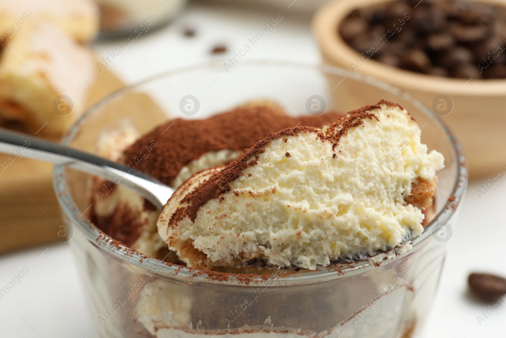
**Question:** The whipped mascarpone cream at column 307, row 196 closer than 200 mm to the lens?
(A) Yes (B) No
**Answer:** A

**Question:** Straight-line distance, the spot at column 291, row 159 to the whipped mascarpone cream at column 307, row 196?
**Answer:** 8 mm

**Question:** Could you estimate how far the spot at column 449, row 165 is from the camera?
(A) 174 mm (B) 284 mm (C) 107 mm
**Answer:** A

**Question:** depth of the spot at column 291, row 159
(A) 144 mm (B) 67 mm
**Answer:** A

